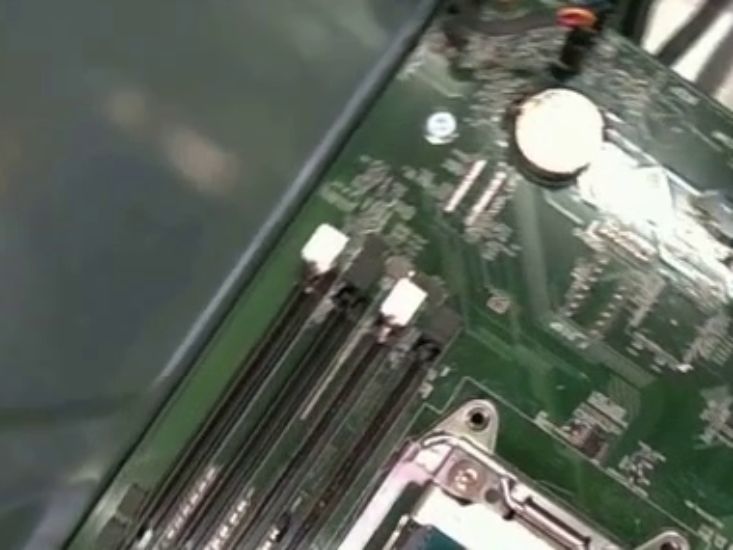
Along the camera's viewing axis, the surface at (616, 413) is 177 millimetres out.
Seen from the camera, the surface at (568, 388) lies at a depth of 178 millimetres.
The surface at (510, 238) is at a depth of 184 millimetres.
In this image, the depth of the surface at (392, 280) is roughly 173 millimetres.
Between the surface at (685, 70) and the surface at (31, 381), the one closer to the camera is the surface at (31, 381).
Along the camera's viewing axis, the surface at (41, 487) is 156 millimetres out.
